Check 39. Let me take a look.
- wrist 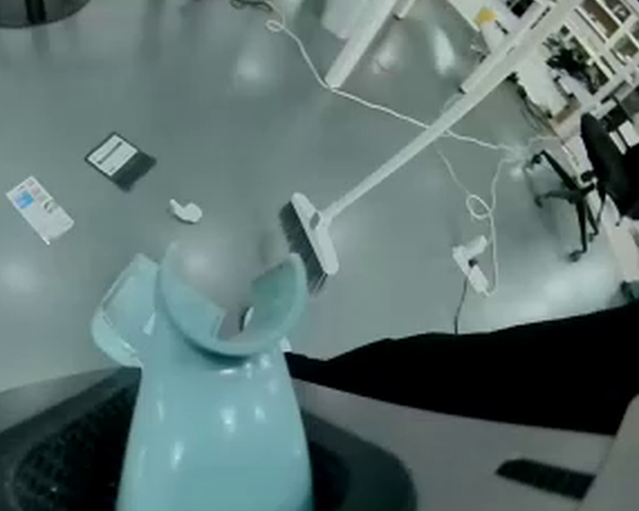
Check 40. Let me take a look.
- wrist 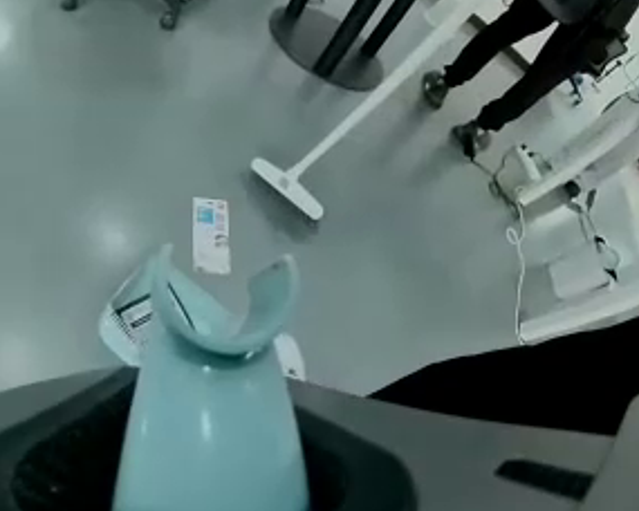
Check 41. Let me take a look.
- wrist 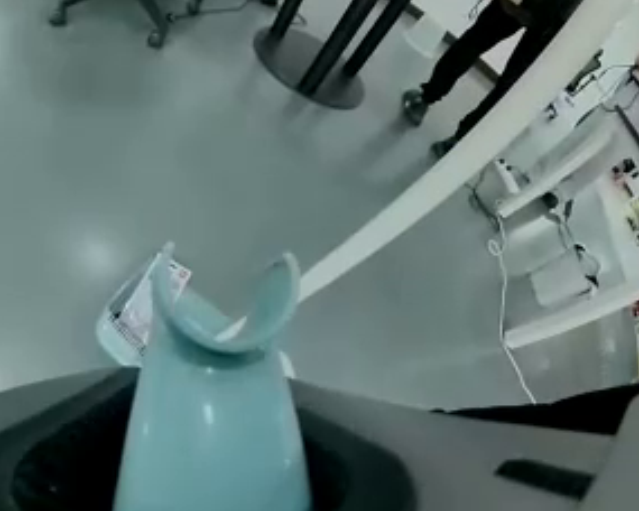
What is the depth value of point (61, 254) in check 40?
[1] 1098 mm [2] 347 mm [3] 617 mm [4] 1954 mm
3
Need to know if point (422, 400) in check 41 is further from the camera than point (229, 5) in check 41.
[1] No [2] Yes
1
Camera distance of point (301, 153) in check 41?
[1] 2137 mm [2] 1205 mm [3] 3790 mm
2
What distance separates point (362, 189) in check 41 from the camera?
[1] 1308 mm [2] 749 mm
1
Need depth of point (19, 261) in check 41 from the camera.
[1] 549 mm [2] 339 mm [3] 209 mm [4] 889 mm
1
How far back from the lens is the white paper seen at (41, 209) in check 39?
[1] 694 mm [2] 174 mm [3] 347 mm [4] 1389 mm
1
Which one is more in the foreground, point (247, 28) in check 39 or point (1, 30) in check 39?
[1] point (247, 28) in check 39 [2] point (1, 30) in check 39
2
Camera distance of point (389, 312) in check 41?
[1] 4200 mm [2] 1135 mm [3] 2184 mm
2
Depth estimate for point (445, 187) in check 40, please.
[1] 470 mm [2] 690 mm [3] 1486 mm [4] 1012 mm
3
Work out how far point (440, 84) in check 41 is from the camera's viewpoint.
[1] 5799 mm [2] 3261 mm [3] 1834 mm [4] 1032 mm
3
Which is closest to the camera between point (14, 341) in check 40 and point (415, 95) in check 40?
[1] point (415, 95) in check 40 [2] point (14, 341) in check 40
2
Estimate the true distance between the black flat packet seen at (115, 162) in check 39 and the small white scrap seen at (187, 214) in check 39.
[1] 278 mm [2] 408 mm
1
